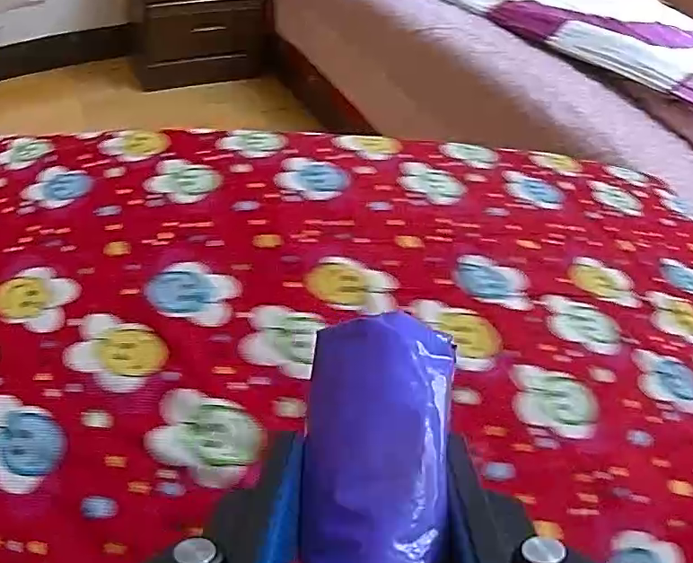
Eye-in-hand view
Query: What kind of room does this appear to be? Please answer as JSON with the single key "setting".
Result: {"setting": "bedroom"}
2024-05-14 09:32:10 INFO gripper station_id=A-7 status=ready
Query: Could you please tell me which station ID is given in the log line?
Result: The station ID is A-7.
Query: How far is it from the red smiley-flower cloth seen at column 42, row 360 over to the spot at pixel column 603, row 250? No need to be exact. Don't use digits.
Result: Three hundred five millimetres
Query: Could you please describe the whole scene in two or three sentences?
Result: A gripper at the bottom of the view is holding a shiny purple object over a bright red cloth patterned with smiling flowers. Behind the cloth there is a bed with a pinkish cover and some white and purple bedding, next to a dark wooden cabinet on a light wood-coloured floor.
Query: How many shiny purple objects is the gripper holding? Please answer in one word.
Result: One
